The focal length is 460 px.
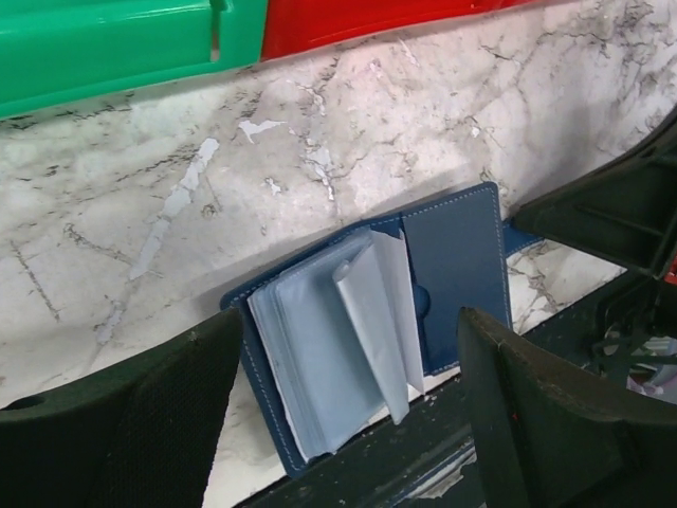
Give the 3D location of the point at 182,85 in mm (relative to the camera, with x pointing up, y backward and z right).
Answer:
(63, -177, -58)

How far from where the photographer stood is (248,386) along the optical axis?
0.220 metres

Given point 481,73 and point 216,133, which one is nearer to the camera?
point 216,133

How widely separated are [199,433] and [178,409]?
16 millimetres

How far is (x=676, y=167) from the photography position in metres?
0.225

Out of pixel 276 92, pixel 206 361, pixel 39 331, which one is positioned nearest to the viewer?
pixel 206 361

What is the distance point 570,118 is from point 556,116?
0.050 feet

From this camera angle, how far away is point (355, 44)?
209 millimetres

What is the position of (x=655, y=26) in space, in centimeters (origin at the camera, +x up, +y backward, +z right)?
(17.2, -32.9, 24.0)

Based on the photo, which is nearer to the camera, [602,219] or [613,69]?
[602,219]

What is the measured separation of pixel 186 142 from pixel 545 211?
202 millimetres

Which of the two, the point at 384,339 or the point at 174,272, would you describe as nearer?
the point at 174,272

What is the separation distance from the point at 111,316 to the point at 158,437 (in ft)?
0.350

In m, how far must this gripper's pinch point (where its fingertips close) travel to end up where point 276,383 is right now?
0.073

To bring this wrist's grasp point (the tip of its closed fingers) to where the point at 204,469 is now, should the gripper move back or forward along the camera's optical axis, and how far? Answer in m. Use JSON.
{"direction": "back", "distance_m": 0.033}

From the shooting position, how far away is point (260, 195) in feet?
0.665

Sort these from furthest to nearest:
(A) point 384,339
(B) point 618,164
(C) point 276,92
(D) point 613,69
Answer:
(D) point 613,69, (B) point 618,164, (A) point 384,339, (C) point 276,92

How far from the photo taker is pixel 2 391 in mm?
170

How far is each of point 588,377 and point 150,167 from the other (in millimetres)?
162

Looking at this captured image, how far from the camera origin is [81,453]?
0.067 m

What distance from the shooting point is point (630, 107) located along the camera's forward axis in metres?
0.336

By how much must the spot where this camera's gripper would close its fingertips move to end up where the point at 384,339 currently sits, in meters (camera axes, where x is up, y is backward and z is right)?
(-0.021, -0.072, 0.019)

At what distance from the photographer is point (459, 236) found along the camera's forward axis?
243 millimetres

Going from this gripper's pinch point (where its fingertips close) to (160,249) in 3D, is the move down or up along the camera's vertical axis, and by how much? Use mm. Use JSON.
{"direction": "up", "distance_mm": 22}

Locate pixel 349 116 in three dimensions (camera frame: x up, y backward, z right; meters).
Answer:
(0.064, -0.216, 0.006)

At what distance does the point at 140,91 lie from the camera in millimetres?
171

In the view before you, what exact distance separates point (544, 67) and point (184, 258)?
240 millimetres
